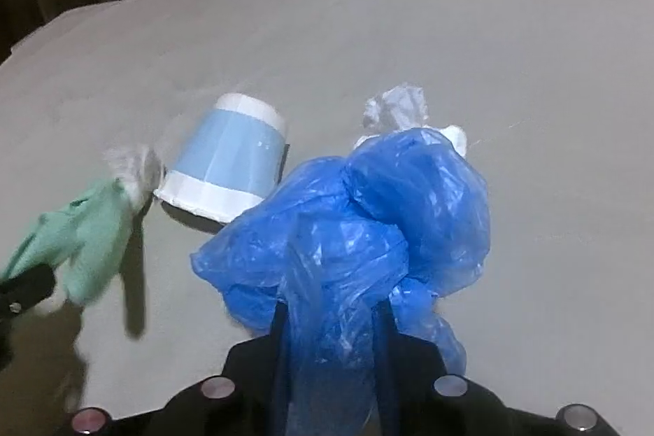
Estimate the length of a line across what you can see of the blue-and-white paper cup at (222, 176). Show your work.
True size ≈ 7.9 cm
Edge pixels: (195, 216), (271, 106)
Apparent size = sqrt((271 - 195)^2 + (216 - 106)^2) = 134 px
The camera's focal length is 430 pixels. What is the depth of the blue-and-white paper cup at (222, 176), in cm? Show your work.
Depth = focal length * true size / apparent size = 430 * 7.9 / 134 = 25.4 cm
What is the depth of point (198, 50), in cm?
42.0
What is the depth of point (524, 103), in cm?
25.8
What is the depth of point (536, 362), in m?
0.159
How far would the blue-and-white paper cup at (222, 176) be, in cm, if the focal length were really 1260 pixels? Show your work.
Depth = focal length * true size / apparent size = 1260 * 7.9 / 134 = 74.3 cm
